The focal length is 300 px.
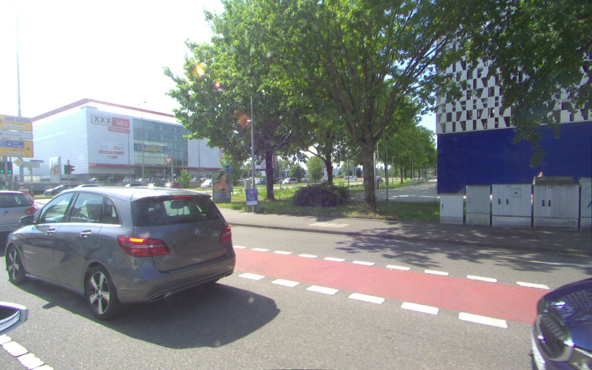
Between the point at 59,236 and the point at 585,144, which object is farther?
the point at 585,144

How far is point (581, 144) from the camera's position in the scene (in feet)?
66.8

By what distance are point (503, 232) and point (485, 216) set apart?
1.13 metres

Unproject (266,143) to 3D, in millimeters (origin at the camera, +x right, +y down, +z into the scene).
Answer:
(-2035, -3078, 20609)

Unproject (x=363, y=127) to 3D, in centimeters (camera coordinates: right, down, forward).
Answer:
(306, -274, 1369)

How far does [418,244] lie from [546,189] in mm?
5032

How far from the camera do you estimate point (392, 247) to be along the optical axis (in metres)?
8.24

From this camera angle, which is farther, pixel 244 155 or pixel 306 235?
pixel 244 155

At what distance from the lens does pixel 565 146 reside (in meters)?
20.8

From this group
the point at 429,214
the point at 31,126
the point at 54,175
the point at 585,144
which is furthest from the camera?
the point at 54,175

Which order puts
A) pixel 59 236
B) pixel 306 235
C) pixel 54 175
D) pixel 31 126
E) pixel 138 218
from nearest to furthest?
1. pixel 138 218
2. pixel 59 236
3. pixel 306 235
4. pixel 31 126
5. pixel 54 175

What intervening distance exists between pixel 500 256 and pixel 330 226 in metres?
5.73

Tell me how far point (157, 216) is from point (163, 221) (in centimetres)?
17

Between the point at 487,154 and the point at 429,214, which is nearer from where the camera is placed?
the point at 429,214

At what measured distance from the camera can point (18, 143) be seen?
2171 cm

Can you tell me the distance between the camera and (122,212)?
3.61m

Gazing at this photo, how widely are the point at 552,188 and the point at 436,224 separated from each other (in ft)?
12.1

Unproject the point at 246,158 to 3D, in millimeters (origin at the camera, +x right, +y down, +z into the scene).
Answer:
(-3823, -2371, 23080)

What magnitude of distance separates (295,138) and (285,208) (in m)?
8.62

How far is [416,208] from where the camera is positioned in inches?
616

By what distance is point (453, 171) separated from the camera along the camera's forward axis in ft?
80.4

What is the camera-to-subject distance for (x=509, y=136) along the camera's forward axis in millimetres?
22455

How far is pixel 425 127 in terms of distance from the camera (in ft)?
194
